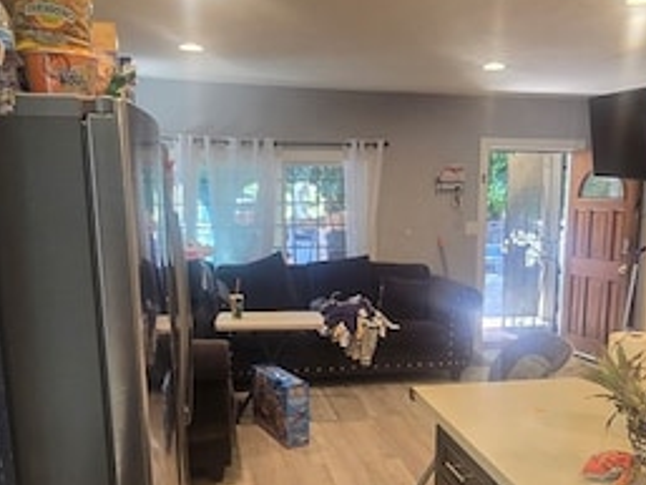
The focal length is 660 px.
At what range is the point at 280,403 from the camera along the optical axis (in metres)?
4.11

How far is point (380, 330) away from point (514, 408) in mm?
3218

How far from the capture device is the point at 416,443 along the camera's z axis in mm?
3983

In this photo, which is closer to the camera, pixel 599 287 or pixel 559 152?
pixel 599 287

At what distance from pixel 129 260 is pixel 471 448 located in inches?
42.1

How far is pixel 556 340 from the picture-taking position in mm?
2860

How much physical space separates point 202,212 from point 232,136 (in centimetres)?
74

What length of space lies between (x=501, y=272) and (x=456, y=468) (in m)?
5.96

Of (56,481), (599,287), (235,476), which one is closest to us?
(56,481)

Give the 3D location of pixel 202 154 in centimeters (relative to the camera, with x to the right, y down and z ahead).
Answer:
(-106, -74, 616)

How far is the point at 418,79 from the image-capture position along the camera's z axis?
5712 mm

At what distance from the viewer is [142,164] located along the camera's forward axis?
1.34 m

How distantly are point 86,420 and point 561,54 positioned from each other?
4.28m

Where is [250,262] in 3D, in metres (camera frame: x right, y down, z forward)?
(-0.64, 0.22, 6.06)

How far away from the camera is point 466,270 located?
6.69 m

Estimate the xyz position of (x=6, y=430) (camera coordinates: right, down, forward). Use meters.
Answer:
(-0.53, 0.33, 1.12)

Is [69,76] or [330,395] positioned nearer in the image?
[69,76]

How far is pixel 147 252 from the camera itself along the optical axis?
1353 mm

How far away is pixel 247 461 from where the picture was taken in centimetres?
382

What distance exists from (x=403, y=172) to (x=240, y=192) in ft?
5.23

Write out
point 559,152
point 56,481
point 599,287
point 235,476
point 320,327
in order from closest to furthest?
point 56,481
point 235,476
point 320,327
point 599,287
point 559,152

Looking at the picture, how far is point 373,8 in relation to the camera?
3.56 m

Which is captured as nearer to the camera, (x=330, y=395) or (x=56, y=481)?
(x=56, y=481)
